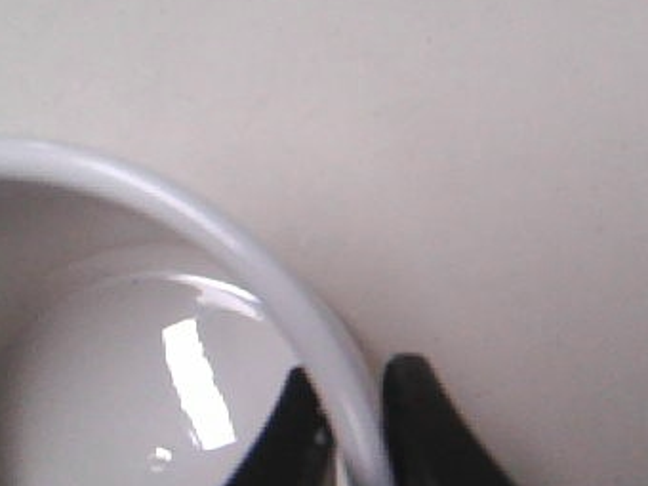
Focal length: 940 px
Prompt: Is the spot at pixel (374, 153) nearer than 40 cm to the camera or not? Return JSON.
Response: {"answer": true}

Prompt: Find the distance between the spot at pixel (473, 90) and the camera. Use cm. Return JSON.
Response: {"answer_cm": 20.1}

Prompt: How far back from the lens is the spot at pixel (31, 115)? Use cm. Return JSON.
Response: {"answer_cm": 19.6}

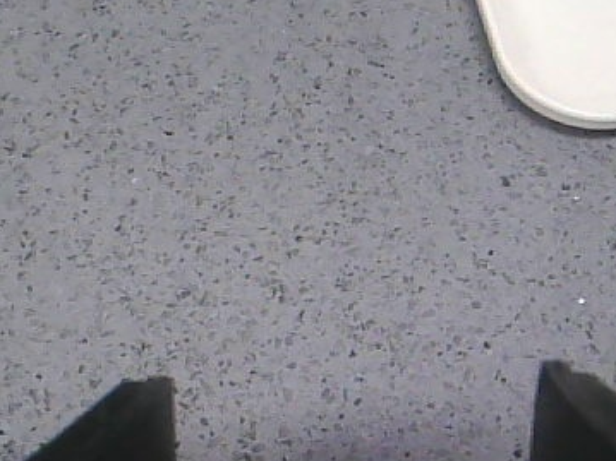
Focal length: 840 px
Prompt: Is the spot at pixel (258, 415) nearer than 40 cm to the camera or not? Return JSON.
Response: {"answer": true}

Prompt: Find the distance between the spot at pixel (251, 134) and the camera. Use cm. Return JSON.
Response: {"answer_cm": 28.7}

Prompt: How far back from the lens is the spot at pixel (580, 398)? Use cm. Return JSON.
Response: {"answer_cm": 10.4}

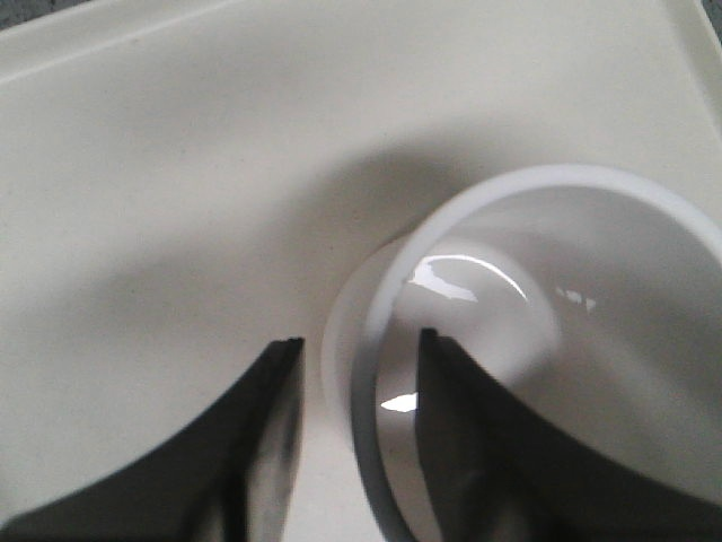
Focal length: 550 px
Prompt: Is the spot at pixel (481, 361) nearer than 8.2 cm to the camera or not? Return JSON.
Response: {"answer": false}

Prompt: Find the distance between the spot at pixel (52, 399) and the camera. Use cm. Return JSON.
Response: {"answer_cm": 16.9}

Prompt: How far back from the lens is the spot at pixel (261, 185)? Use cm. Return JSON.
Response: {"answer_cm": 18.6}

